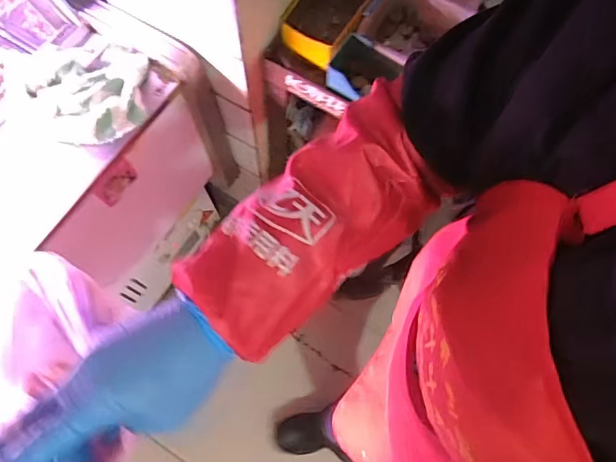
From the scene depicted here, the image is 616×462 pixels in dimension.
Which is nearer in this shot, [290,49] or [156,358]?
[156,358]

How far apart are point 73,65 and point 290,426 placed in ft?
3.365

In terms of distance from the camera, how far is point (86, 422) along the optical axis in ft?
0.993

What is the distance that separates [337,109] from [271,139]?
0.295 metres

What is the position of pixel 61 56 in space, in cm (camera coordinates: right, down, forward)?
(-38.7, -27.4, 74.6)

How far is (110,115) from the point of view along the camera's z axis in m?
0.736

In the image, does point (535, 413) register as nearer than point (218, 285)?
Yes

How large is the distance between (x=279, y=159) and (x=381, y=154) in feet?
2.470

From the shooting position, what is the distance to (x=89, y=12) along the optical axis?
2.632 feet

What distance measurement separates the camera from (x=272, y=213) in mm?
353

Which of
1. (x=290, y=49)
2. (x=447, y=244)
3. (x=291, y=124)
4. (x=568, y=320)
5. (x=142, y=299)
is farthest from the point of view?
(x=142, y=299)

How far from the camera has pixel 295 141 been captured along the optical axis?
103.3cm

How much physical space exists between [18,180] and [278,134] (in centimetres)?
48.8

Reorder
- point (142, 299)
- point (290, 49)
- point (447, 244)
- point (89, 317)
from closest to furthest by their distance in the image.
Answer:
1. point (89, 317)
2. point (447, 244)
3. point (290, 49)
4. point (142, 299)

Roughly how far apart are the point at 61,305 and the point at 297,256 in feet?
0.885

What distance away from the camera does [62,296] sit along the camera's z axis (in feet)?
1.572

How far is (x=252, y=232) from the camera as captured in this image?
346 millimetres

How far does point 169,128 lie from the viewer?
2.904 feet

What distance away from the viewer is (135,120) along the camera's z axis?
75.5cm

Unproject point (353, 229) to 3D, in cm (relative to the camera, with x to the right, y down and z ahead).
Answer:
(3.3, -0.1, 35.8)

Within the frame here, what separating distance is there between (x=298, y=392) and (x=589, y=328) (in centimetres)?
125.2

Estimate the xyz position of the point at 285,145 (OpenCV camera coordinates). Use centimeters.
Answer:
(-4.9, -18.5, 104.6)

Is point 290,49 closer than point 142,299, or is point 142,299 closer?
point 290,49
